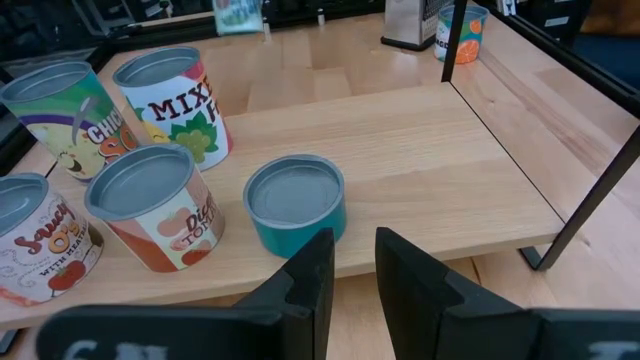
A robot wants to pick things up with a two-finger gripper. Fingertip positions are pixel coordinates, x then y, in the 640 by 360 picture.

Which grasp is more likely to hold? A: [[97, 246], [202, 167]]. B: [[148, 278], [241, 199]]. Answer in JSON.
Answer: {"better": "A", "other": "slips"}

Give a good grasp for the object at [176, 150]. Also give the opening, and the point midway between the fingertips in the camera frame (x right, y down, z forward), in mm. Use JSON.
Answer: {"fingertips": [[98, 251], [222, 178]], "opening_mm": 86, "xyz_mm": [-104, 19, 213]}

